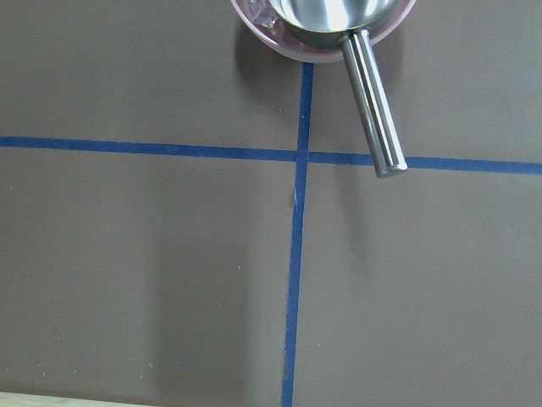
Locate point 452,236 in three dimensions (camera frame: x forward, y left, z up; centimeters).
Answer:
(34.6, -16.0, -3.0)

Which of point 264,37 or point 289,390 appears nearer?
point 264,37

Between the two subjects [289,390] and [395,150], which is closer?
[395,150]

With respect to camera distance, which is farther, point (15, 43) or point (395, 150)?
point (15, 43)

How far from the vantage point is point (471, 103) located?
344 millimetres

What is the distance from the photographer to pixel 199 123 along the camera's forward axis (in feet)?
1.176

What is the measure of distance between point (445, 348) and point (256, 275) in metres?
0.180

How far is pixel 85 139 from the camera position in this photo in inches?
14.38

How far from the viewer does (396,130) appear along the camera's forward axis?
348 millimetres

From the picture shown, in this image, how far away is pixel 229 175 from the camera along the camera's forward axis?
1.172 feet

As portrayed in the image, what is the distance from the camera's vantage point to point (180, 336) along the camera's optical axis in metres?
0.361

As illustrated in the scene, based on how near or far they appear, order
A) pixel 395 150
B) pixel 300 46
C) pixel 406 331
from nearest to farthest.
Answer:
pixel 395 150, pixel 300 46, pixel 406 331

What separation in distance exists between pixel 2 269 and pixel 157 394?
7.44 inches

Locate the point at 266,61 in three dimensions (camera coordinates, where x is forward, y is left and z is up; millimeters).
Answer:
(355, 5, 127)

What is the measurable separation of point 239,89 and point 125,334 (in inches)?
9.82

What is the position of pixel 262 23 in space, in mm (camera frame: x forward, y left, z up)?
(296, 8, 135)

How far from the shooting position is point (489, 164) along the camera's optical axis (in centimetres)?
34.4

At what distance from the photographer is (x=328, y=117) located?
13.85 inches

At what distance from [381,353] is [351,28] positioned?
0.270 meters

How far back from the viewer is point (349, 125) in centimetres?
35.1

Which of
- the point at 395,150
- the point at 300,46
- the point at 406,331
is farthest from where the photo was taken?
the point at 406,331

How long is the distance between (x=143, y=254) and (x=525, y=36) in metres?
0.392

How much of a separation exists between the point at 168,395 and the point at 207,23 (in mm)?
344
